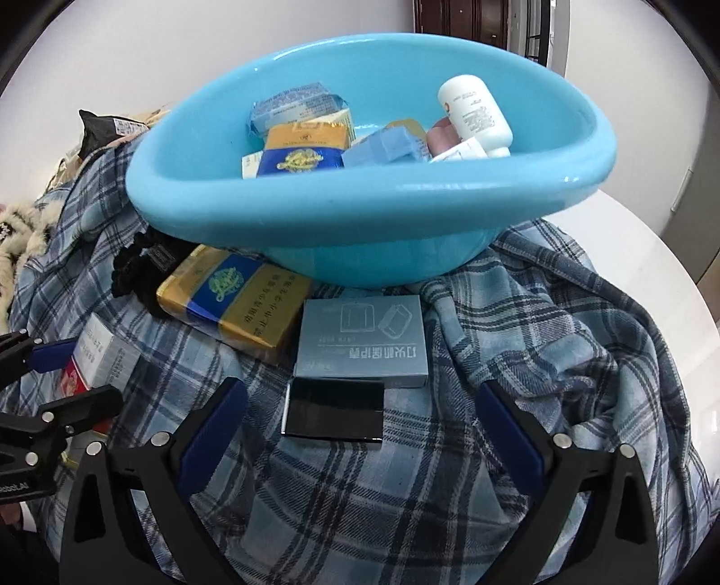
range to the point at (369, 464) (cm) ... 9.9
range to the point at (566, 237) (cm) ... 16.3
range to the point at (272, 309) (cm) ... 12.5
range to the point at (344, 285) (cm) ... 14.0
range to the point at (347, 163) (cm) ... 12.5
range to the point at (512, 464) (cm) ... 6.7
